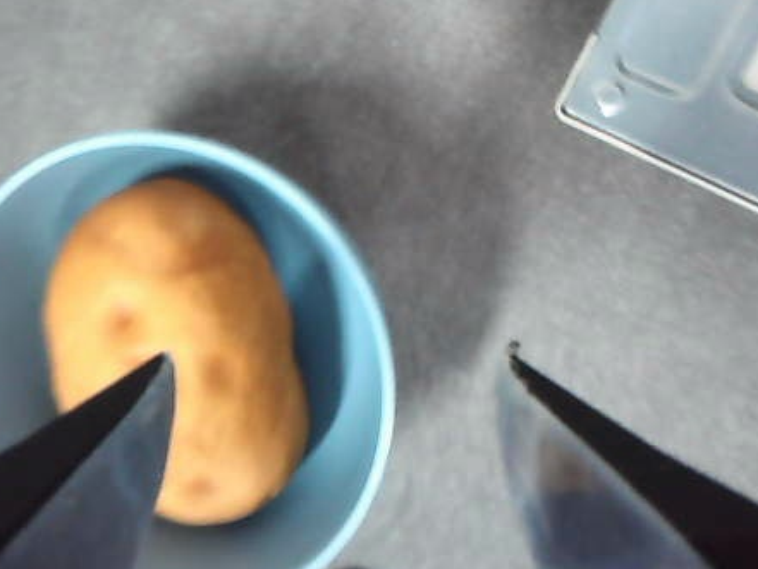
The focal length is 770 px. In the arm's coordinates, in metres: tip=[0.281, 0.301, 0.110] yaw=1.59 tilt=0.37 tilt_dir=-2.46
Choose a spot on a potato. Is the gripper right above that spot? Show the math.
Potato: at (177, 330)
Spot straight below the gripper: (414, 287)
Gap right in the picture ≈ -0.046 m
Gap up in the picture ≈ -0.003 m
Picture right, in the arm's axes = (cos(yaw), sin(yaw)) = (cos(1.59), sin(1.59)) = (-0.019, 1.000)
Picture up, in the arm's axes = (-sin(yaw), cos(yaw)) = (-1.000, -0.019)
Move = gap right × picture right + gap up × picture up = -0.046 × (-0.019, 1.000) + (-0.003) × (-1.000, -0.019) = (0.004, -0.046) m
New position = tip + move = (0.281, 0.301) + (0.004, -0.046) = (0.285, 0.255) m
Distance to move = √(0.004² + (-0.046)²) = 0.046 m
Lined up (within 0.02 m)? 0.046 ≥ 0.02, so no
